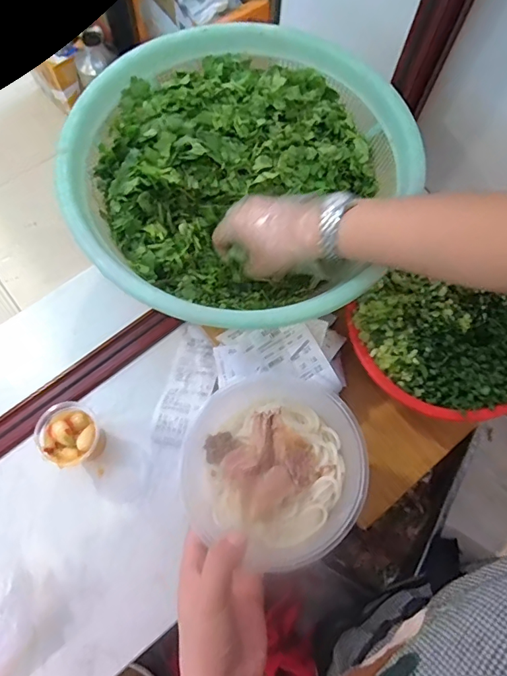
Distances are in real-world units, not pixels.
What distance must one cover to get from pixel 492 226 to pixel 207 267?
0.295 meters

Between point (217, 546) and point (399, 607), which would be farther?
point (399, 607)

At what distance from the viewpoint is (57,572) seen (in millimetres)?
479

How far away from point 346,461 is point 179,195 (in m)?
0.326

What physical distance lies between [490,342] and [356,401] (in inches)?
5.75

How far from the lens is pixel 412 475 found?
48.9cm

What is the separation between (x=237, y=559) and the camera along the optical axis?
0.334m

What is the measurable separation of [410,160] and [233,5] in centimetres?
96.4

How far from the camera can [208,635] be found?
321mm

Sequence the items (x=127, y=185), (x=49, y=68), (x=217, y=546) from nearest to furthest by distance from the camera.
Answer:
1. (x=217, y=546)
2. (x=127, y=185)
3. (x=49, y=68)

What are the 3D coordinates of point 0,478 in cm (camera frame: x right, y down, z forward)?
(-27.2, 15.1, 50.3)

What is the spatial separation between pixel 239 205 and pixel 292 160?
4.14 inches

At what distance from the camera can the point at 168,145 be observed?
48.5 cm

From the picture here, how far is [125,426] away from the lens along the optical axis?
20.83 inches

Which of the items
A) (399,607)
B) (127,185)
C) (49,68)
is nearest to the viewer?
(399,607)

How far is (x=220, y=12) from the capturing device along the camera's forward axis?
1142 mm

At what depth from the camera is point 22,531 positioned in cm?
48.4

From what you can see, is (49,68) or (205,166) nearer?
(205,166)

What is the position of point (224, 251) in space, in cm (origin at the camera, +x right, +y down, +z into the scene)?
(-3.1, -9.3, 49.9)

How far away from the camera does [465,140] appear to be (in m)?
0.541

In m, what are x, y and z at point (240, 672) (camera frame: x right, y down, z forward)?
(-0.009, 0.232, 0.324)

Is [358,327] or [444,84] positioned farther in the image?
[444,84]

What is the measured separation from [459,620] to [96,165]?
1.601 feet
